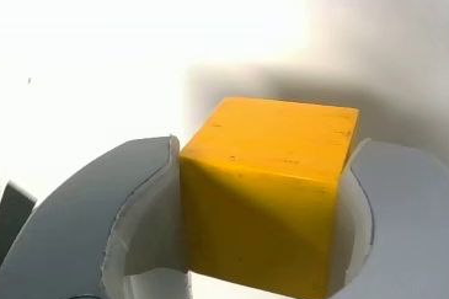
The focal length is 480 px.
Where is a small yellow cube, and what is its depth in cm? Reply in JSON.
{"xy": [271, 192], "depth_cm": 11.0}
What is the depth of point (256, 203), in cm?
11.3
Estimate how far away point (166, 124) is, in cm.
22.0
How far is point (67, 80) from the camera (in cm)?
22.5
